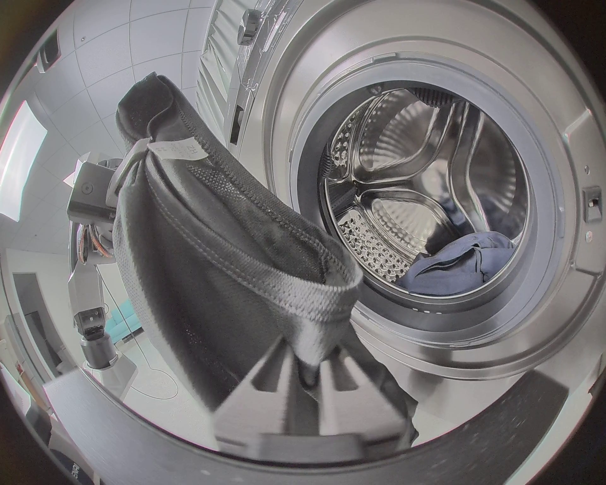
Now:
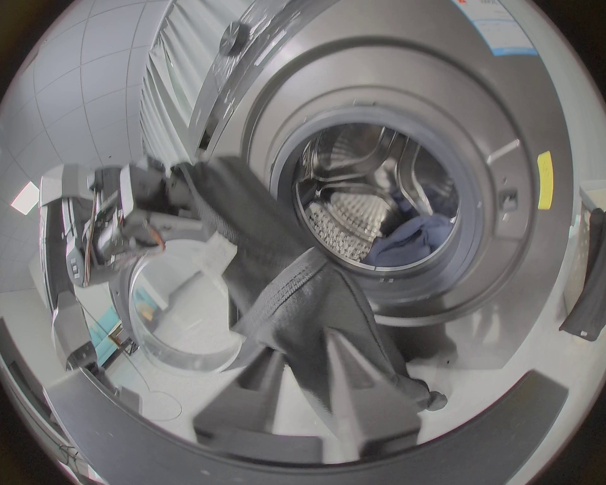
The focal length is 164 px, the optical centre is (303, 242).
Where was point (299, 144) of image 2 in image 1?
[320, 120]
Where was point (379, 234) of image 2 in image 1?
[423, 251]
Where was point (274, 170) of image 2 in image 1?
[294, 157]
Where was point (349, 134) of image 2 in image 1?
[396, 129]
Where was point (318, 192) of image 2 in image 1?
[358, 197]
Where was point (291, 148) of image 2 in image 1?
[311, 126]
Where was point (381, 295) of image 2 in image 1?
[414, 330]
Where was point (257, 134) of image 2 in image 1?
[278, 119]
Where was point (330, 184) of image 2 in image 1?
[373, 189]
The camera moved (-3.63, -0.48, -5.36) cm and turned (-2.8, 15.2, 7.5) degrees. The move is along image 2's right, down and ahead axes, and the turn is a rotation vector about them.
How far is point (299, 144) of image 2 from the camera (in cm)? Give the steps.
Match in image 1: (320, 120)
Lens distortion: too large to triangulate
Estimated depth: about 19.9 cm
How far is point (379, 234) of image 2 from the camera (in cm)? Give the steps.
Match in image 1: (423, 251)
Lens distortion: too large to triangulate
Estimated depth: about 54.8 cm
